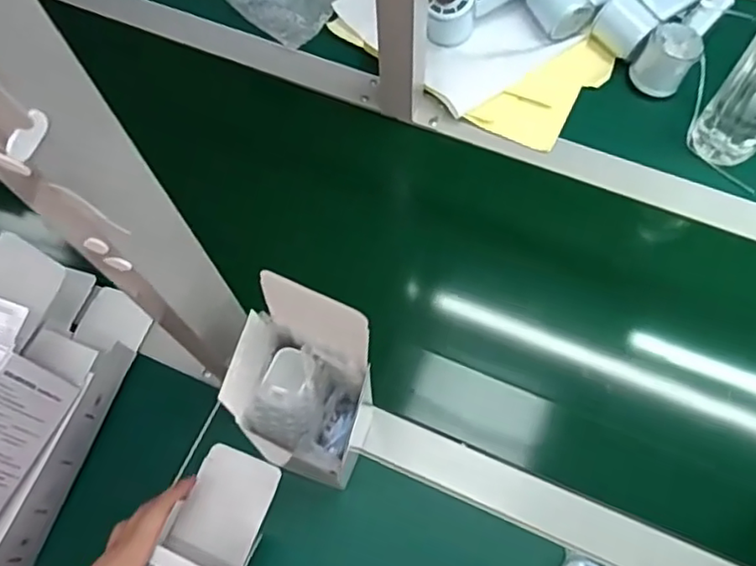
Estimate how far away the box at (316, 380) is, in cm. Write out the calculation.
Opposite edges: (331, 299), (273, 464)
Physical size ≈ 11.9 cm
Size in pixels = sqrt((331 - 273)^2 + (464 - 299)^2) = 175 px
Focal length ≈ 610 px
Distance from the camera = focal length * physical size / size in pixels = 610 * 11.9 / 175 = 41.5 cm
